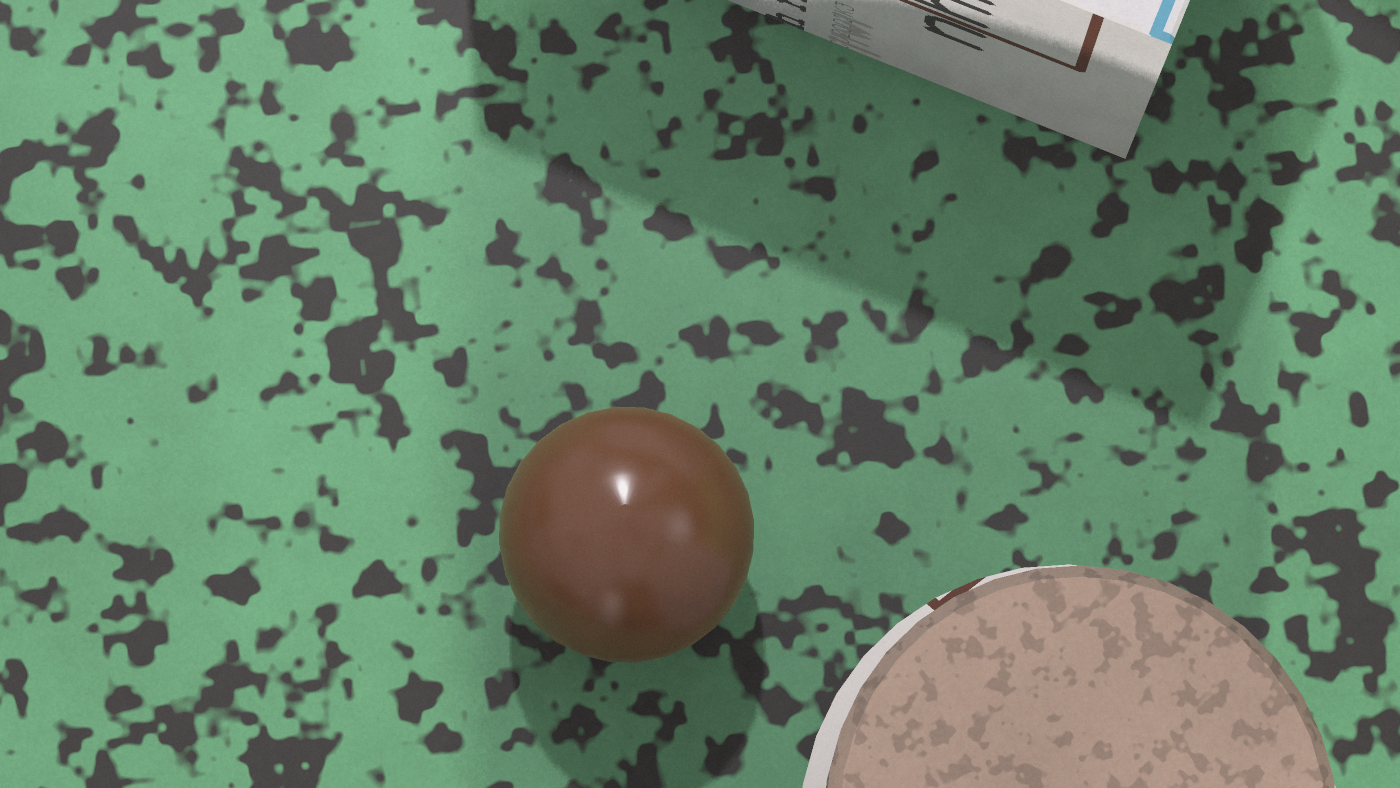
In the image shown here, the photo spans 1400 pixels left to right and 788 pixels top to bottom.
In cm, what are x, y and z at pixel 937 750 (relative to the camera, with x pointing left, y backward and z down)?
(-3.4, -59.8, 5.2)

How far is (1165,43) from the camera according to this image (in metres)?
0.660

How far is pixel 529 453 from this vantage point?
68.9cm

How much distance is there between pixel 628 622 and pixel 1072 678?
100 mm

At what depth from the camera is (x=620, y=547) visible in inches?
26.37

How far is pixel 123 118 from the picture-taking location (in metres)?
0.728

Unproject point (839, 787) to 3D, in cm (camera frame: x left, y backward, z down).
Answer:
(-2.0, -59.7, 5.7)

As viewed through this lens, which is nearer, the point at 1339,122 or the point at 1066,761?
the point at 1066,761

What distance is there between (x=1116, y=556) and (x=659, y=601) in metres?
0.088

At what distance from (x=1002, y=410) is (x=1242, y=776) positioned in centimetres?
13.4

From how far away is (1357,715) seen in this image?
70.7cm

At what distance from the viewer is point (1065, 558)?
71.3 cm

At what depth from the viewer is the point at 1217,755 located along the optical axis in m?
0.598

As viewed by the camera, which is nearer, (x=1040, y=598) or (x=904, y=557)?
(x=1040, y=598)

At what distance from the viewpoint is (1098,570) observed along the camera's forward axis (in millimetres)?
605

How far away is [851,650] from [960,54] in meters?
0.104
